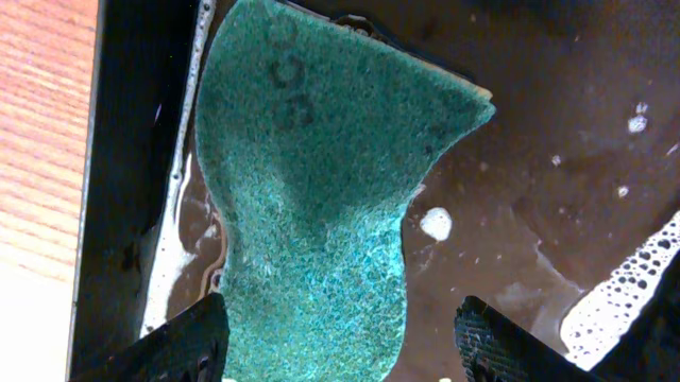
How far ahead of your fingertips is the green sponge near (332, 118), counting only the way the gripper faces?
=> Roughly 0.032 metres.
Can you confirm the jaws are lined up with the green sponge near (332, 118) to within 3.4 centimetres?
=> No.
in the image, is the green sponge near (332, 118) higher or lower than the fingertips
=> Higher.
